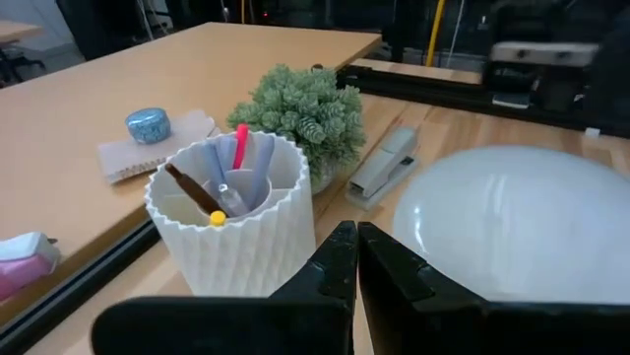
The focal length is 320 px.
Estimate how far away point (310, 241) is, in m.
0.26
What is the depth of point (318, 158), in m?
0.32
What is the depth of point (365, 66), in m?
0.65
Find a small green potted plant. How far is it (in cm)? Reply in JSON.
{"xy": [305, 109], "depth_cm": 30.0}
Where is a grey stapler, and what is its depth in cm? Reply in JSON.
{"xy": [390, 164], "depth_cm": 37.4}
